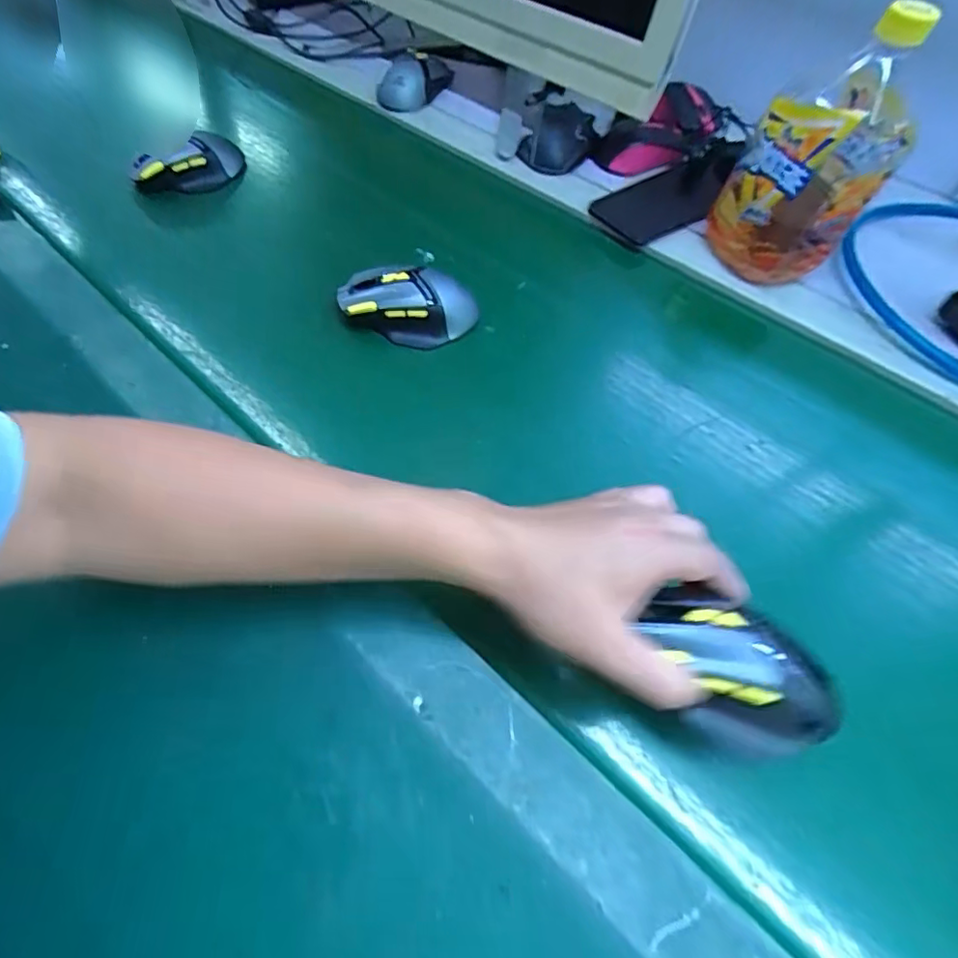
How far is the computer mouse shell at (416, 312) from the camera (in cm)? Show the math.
Endpoints: (337, 307), (478, 307)
Real size ≈ 12.1 cm
Apparent size = 478 − 337 = 141 px
Focal length ≈ 570 px
Depth = focal length × real size / apparent size = 570 × 12.1 / 141 = 48.9 cm
